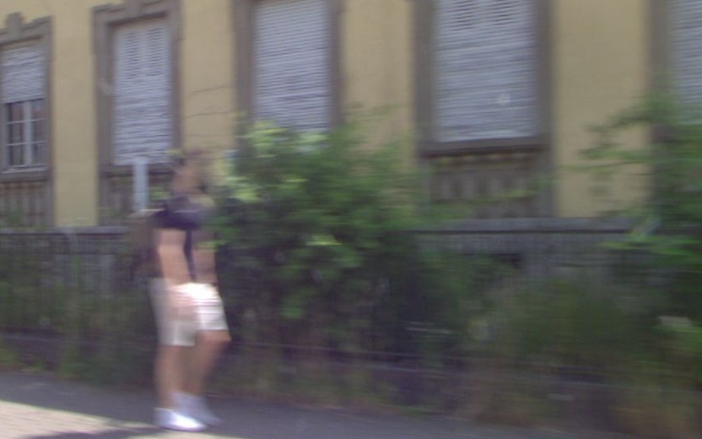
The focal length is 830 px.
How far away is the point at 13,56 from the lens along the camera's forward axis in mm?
12725

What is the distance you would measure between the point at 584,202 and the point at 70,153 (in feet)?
23.6

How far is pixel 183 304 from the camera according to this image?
5.46 metres

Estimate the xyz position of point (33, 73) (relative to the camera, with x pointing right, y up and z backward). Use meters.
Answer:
(-5.02, 2.25, -12.53)

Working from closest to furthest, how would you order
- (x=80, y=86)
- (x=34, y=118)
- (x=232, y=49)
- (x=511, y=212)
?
1. (x=511, y=212)
2. (x=232, y=49)
3. (x=80, y=86)
4. (x=34, y=118)

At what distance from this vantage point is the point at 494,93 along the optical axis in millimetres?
9736

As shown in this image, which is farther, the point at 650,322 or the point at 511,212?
the point at 511,212

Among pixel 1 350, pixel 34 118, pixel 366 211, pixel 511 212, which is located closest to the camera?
pixel 366 211

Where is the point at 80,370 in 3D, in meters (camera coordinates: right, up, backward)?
(-2.38, -1.28, -7.01)

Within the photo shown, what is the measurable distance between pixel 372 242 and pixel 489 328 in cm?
115

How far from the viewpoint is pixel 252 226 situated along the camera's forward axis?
258 inches

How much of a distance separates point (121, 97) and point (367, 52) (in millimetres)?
3897

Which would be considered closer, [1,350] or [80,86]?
[1,350]

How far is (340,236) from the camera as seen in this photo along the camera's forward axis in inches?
252

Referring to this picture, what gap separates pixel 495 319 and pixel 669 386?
4.24 feet

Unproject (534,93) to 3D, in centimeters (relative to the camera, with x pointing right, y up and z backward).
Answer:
(192, 131, -948)

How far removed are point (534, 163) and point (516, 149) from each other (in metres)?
0.26

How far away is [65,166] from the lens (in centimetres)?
1205

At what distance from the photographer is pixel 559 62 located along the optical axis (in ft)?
30.5

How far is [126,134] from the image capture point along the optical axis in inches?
462

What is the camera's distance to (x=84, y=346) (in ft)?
23.2

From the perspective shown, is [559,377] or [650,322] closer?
[559,377]

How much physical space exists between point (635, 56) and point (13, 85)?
907 centimetres
